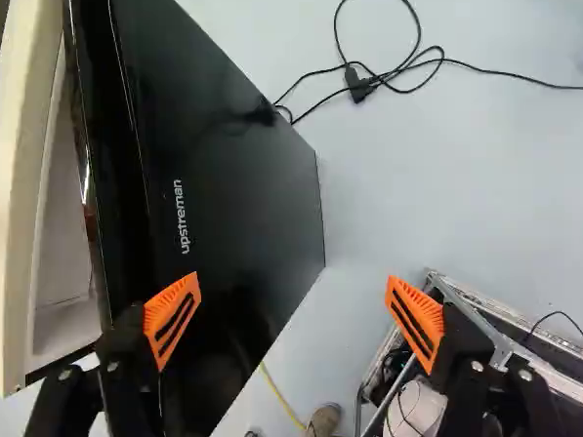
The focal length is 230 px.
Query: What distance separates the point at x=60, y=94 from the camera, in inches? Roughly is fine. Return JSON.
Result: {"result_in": 8}
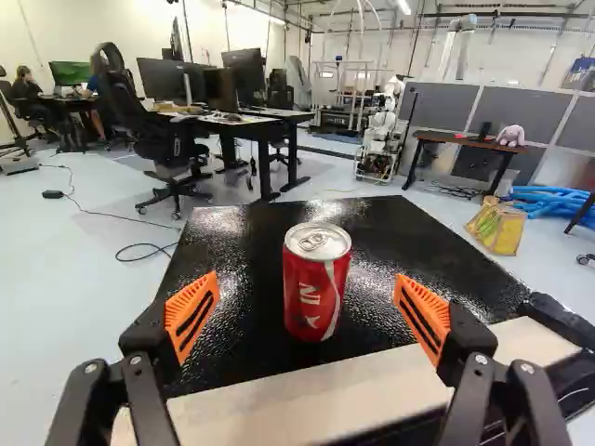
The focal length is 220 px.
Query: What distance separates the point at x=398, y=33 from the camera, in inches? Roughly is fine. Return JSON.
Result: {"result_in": 218}
